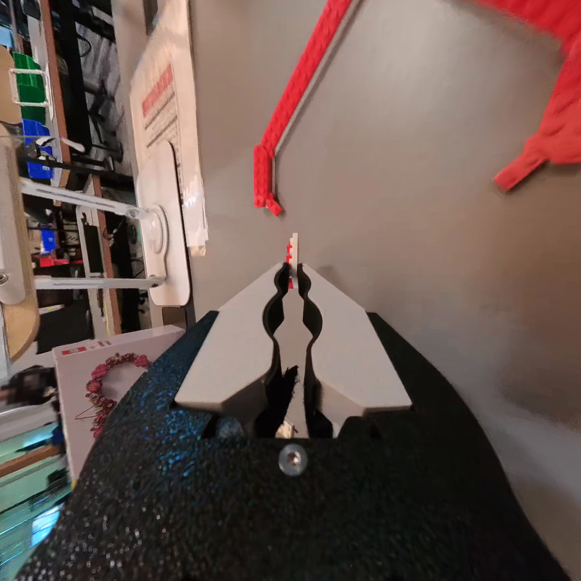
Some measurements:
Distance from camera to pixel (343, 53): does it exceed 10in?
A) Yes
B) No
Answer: B)
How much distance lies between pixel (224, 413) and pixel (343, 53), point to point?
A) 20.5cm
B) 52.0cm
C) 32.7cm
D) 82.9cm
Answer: A)
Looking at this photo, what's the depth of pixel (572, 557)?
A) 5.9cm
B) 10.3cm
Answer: B)
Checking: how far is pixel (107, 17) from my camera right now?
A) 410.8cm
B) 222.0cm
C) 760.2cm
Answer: B)
